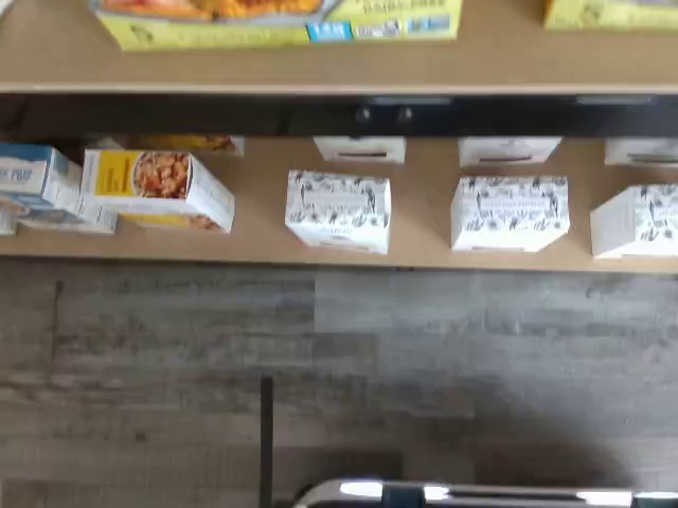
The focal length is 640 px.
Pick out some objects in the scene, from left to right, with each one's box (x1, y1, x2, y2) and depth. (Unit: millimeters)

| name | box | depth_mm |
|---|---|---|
| white and yellow box | [0, 143, 117, 234] | 777 |
| white and yellow box | [0, 213, 17, 236] | 945 |
| white and yellow box | [83, 150, 235, 233] | 762 |
| yellow food box | [119, 134, 245, 157] | 923 |
| white and yellow box | [285, 170, 391, 254] | 759 |
| white and yellow box | [314, 137, 406, 164] | 892 |
| white floral box | [451, 177, 570, 252] | 738 |
| white and yellow box | [459, 137, 561, 166] | 853 |
| white and yellow box | [590, 184, 678, 258] | 725 |
| white and yellow box | [605, 138, 678, 167] | 850 |

